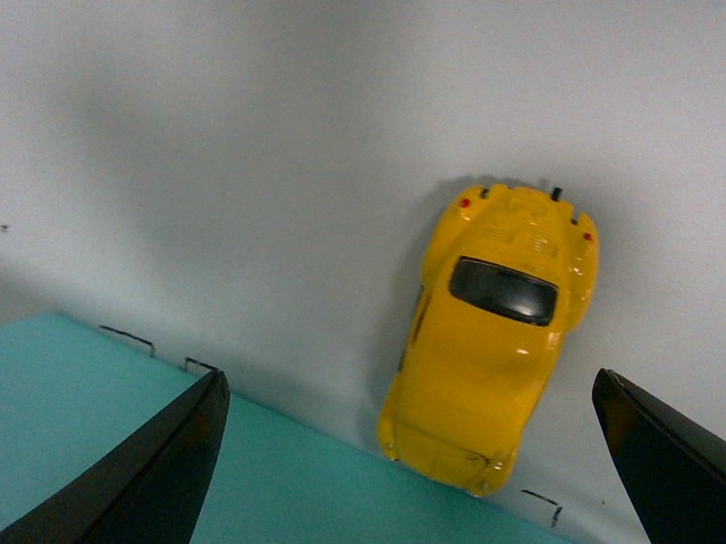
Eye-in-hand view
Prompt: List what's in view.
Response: A yellow toy car, a pale surface with small black marks, a teal area and two black gripper fingers.

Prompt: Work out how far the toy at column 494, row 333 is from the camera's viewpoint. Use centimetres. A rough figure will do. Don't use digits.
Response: Eleven centimetres

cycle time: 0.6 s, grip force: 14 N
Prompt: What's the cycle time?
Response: 0.6 s

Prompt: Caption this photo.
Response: A yellow toy car sits on a pale surface beside a teal area, with black gripper tips at the edges.

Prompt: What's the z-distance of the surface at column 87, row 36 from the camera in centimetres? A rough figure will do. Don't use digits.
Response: Seventeen centimetres

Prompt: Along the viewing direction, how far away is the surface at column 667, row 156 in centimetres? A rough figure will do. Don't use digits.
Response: Eleven centimetres

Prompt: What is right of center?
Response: A yellow toy car

